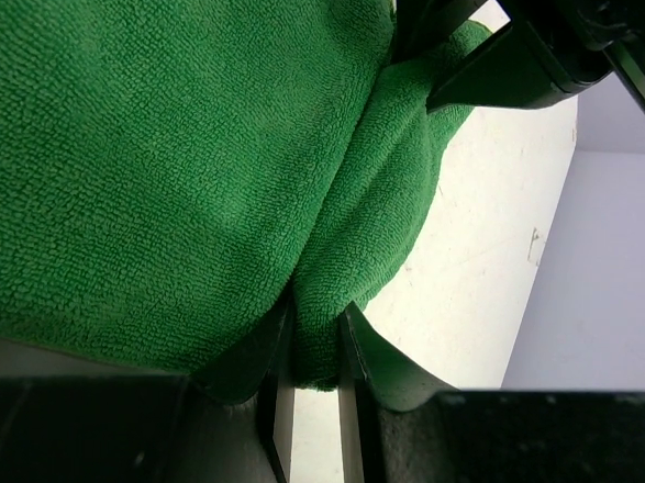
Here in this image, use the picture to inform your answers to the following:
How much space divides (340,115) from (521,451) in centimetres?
11.9

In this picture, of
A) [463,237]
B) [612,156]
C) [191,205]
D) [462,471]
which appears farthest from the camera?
[612,156]

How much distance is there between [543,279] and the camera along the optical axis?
0.68m

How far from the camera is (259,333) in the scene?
0.10 metres

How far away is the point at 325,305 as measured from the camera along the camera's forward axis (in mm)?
127

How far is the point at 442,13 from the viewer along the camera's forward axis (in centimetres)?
12.9

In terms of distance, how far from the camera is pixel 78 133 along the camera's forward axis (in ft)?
0.26

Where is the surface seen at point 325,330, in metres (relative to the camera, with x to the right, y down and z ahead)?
(0.001, 0.026, 0.127)

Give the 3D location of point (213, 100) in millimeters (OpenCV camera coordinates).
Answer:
(-27, -35, 107)

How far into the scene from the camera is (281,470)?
0.08 m

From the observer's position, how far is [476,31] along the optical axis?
166 millimetres

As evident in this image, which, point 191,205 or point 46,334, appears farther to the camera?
point 191,205

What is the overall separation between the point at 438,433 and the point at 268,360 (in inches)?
2.35

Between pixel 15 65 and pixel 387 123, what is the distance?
10.3cm

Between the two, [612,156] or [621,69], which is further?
[612,156]

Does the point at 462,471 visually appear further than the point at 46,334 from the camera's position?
No

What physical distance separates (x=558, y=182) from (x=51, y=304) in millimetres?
707

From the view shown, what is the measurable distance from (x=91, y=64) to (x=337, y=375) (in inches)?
3.99

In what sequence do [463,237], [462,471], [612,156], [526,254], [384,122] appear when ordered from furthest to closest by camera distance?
[612,156], [526,254], [463,237], [384,122], [462,471]

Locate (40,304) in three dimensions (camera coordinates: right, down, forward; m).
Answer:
(-0.053, 0.012, 0.080)

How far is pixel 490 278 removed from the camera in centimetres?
42.0

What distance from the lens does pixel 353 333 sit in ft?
0.35

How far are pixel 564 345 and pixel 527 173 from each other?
290 mm
